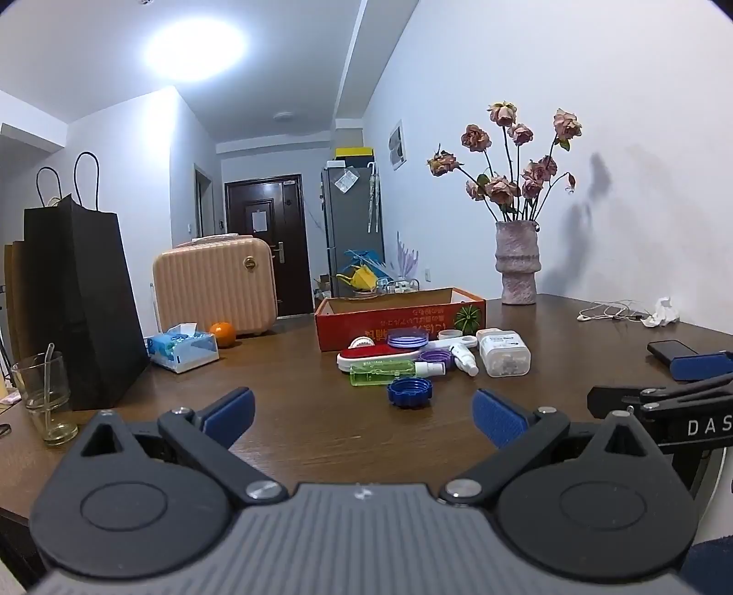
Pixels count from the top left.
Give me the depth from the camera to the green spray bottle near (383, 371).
Around 0.5 m.

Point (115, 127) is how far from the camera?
Around 2.3 m.

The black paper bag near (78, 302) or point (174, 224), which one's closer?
The black paper bag near (78, 302).

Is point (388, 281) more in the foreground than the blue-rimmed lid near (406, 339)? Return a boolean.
False

